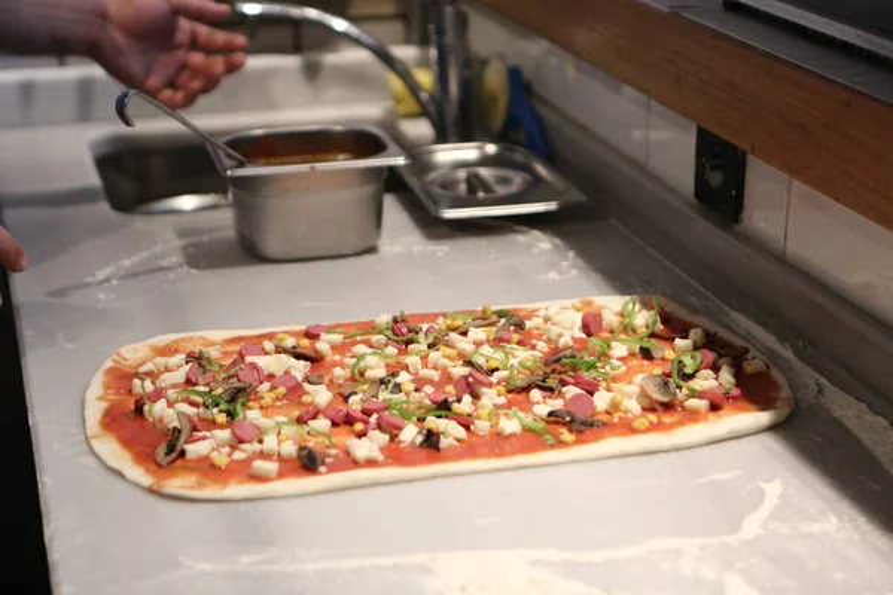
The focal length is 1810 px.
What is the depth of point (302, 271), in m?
1.600
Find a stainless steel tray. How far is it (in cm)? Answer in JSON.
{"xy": [485, 180], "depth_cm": 175.1}
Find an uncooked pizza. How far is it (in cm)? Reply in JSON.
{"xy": [424, 397], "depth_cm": 135.9}
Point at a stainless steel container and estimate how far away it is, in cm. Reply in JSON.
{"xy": [308, 189], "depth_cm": 158.7}
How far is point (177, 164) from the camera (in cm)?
197.7
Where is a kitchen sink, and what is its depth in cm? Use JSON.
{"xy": [168, 176], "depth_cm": 197.9}
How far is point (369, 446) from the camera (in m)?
1.300
